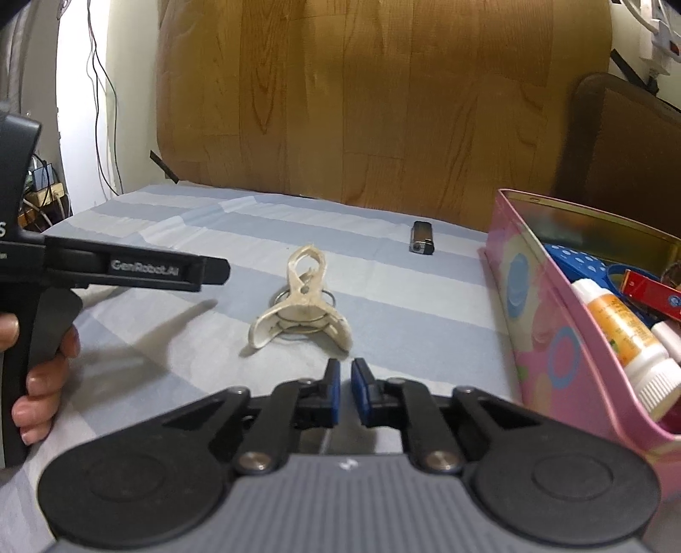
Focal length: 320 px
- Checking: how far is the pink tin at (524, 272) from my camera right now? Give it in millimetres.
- 181 mm.
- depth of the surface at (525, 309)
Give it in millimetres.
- 172 mm.
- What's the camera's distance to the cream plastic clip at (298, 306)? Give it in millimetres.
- 176 mm.
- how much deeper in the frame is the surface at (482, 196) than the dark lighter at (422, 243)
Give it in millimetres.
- 86 mm.
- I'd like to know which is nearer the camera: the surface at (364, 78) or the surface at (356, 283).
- The surface at (356, 283).
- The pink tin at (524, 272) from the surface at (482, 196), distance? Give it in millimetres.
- 247 mm.
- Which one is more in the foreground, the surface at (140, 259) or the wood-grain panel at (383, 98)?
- The surface at (140, 259).
